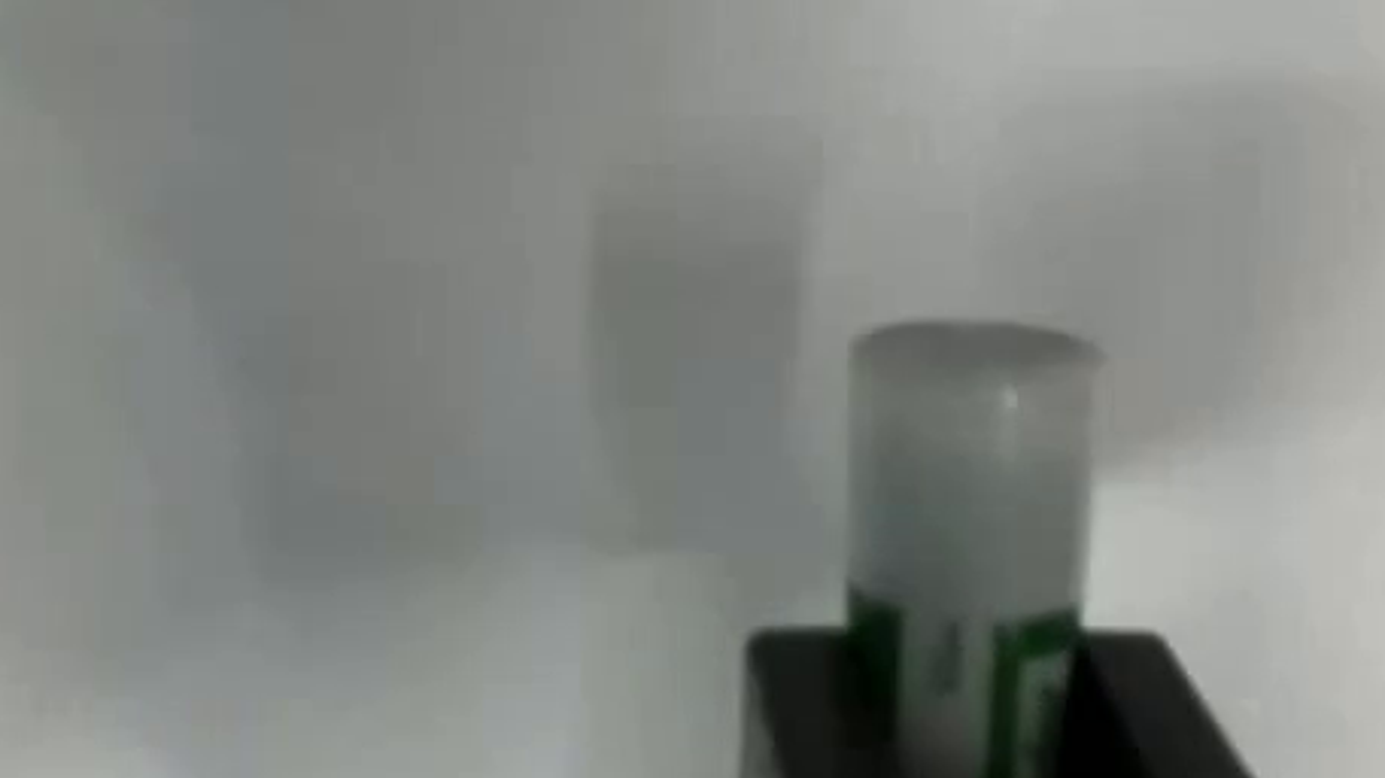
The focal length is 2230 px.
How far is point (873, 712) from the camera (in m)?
0.153
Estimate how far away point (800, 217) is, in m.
0.199
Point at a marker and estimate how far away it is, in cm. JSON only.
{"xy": [970, 387], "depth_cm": 15.4}
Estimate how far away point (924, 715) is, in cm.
16.1
